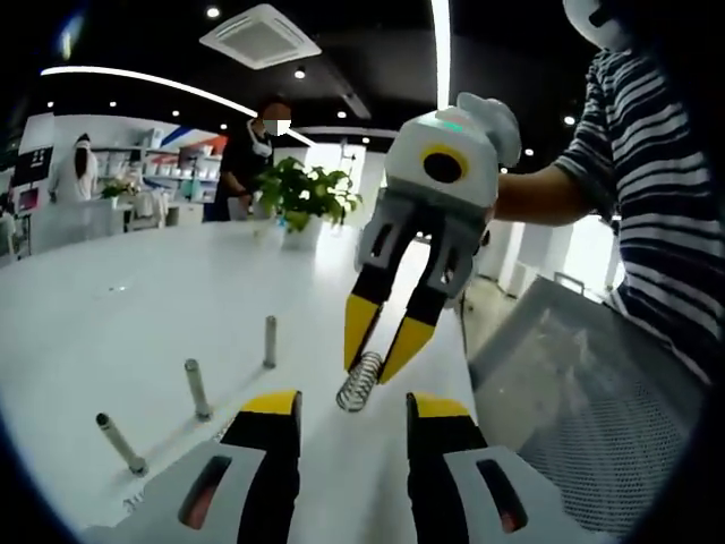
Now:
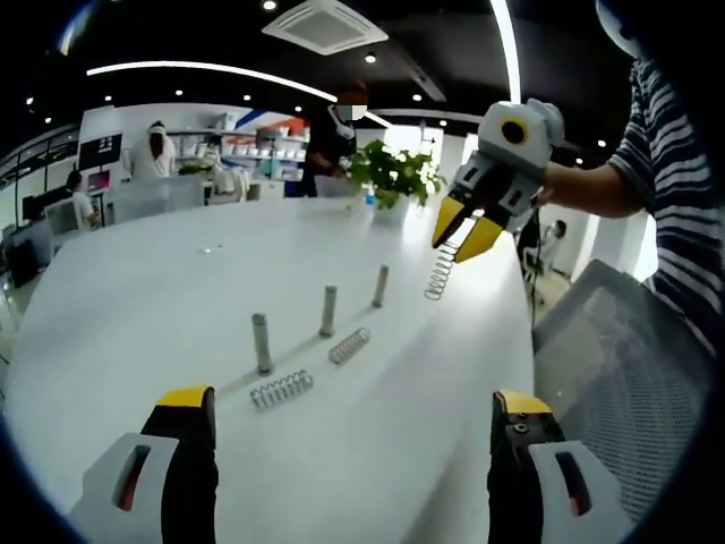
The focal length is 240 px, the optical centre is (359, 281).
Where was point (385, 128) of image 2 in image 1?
[307, 147]
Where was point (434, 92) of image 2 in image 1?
[360, 109]
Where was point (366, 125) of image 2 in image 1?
[287, 143]
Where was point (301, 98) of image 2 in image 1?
[227, 114]
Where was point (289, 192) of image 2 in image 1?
[208, 215]
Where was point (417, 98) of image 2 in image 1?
[342, 115]
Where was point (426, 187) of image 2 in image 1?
[341, 205]
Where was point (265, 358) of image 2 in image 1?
[135, 453]
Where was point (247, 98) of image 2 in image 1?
[176, 113]
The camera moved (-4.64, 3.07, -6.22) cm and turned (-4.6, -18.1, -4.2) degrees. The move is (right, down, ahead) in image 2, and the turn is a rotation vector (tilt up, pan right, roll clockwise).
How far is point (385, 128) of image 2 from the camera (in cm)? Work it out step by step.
Same point in image 1: (307, 147)
Lens distortion: too large to triangulate
Depth ≈ 507.4 cm
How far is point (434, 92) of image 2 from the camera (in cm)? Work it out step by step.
Same point in image 1: (360, 109)
Lens distortion: too large to triangulate
Depth ≈ 325.4 cm
